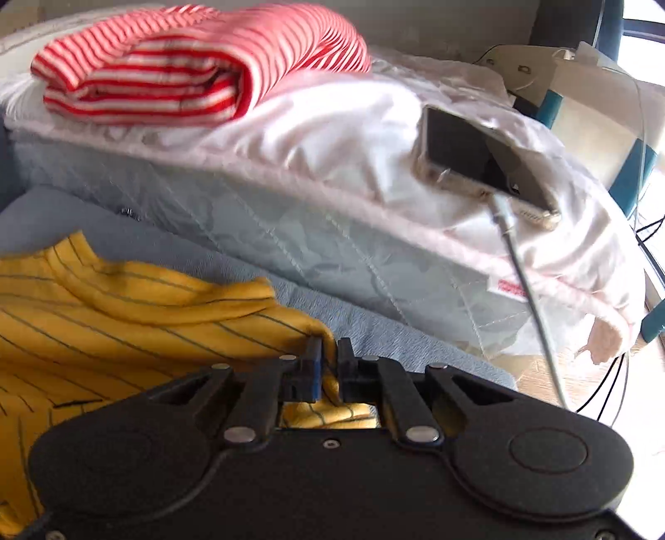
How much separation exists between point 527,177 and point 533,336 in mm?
103

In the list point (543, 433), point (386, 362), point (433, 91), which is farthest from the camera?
point (433, 91)

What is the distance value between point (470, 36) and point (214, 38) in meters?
1.795

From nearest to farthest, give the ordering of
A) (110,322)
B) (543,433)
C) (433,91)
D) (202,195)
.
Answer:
(543,433), (110,322), (202,195), (433,91)

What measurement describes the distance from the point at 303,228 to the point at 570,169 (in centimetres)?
21.5

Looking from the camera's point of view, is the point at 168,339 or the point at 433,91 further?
the point at 433,91

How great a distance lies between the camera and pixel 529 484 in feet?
0.113

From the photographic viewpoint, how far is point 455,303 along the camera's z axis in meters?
0.219

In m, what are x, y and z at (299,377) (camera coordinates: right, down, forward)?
(-0.009, 0.034, 0.090)

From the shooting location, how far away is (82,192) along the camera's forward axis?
0.817 ft

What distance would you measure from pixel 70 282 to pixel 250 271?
129 mm

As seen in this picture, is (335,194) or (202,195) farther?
(202,195)

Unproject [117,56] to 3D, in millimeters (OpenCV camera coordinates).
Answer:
(-149, -147, 138)

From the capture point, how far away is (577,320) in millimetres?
149

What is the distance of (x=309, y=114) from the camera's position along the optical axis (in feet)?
0.475

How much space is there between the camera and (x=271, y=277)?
221 mm

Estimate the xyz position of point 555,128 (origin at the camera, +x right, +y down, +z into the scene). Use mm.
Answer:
(561, -341, 550)

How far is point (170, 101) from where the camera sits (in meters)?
0.125

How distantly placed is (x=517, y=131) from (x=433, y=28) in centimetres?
160.3

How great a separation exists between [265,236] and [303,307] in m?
0.067

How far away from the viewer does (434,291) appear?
220 mm

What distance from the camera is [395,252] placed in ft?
0.686

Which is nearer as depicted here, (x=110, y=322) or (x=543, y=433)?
(x=543, y=433)
